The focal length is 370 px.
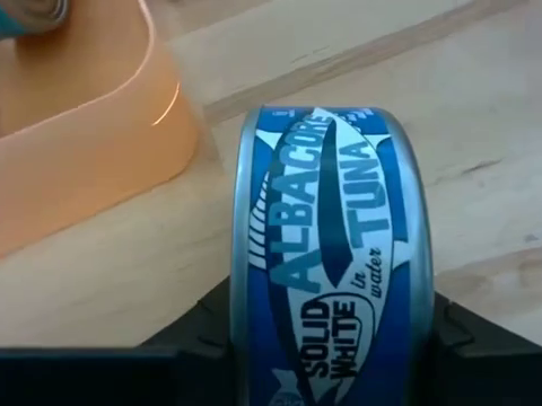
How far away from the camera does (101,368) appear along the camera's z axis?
0.114 ft

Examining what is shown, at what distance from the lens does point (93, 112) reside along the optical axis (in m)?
0.10

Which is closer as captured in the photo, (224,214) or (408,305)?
(408,305)

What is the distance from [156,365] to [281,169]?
0.04 m

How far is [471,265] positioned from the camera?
0.445 feet

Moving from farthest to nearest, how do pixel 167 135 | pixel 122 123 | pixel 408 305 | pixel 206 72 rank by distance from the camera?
pixel 206 72
pixel 167 135
pixel 122 123
pixel 408 305

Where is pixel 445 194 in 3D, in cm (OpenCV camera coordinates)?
(7.0, -0.3, 14.5)

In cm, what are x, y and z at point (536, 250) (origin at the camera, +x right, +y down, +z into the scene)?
(10.0, 1.8, 13.4)

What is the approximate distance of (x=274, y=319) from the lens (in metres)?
0.06

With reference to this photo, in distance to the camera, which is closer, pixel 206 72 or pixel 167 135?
pixel 167 135

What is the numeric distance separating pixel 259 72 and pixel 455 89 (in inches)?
3.47

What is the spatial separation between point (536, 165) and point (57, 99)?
0.22 m

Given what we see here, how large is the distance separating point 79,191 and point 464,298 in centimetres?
14.7

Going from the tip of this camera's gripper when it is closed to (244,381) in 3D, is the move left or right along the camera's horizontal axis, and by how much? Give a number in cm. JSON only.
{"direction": "left", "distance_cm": 1.8}

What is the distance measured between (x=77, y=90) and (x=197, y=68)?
0.199 ft

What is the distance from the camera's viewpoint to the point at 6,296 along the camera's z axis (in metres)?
0.15

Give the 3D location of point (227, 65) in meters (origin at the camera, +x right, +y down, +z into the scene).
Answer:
(-0.021, -0.065, 0.175)

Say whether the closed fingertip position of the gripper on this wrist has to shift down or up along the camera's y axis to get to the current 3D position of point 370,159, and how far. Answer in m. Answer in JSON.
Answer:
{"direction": "up", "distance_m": 0.029}

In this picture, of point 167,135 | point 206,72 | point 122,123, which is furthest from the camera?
point 206,72

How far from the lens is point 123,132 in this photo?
111 mm

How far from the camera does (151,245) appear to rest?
6.03 inches

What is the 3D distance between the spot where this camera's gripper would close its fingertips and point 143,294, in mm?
76

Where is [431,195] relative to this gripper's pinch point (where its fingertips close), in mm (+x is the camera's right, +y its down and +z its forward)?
(52, -23, 36)

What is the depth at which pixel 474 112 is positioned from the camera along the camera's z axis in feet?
0.50

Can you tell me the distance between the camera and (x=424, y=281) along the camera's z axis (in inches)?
2.51

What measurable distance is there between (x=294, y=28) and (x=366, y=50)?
0.120 ft

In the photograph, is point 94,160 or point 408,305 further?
point 94,160
